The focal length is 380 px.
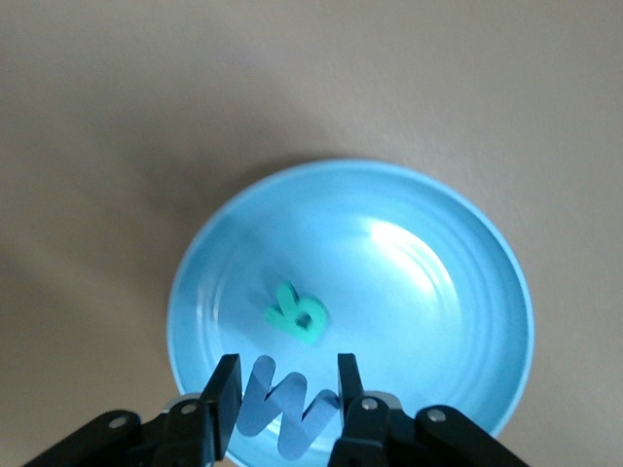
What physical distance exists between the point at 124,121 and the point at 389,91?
0.147 meters

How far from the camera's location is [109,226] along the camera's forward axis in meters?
0.219

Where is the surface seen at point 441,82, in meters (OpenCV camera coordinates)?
(0.068, -0.081, 0.199)

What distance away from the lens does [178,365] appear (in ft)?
0.689

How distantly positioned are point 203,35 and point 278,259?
0.126m

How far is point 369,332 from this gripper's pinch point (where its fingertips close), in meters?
0.070

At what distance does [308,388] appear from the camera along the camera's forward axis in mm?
225

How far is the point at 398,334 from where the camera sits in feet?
0.716

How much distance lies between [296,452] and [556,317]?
0.568ft

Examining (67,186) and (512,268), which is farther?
(67,186)

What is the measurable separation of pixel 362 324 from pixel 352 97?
0.416 feet

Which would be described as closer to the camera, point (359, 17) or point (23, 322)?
point (359, 17)

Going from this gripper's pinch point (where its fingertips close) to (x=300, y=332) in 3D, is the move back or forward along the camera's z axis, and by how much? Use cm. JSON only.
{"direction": "forward", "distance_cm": 5.0}

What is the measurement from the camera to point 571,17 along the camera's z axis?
0.628 feet

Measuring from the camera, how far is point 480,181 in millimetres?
208

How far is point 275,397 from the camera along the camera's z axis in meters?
0.140

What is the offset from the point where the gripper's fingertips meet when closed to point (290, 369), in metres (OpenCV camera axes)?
(-0.003, 0.020, 0.059)

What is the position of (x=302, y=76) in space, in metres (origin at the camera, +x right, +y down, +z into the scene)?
(-0.006, -0.085, 0.200)

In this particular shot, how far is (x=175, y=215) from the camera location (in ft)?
0.709

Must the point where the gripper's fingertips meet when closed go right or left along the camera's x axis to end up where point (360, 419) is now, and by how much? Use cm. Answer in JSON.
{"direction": "right", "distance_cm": 2.4}

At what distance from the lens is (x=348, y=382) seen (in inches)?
5.18

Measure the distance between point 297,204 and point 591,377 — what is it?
207 mm

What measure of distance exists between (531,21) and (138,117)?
8.43 inches

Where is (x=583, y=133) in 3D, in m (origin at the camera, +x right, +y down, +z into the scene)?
(0.146, -0.055, 0.201)
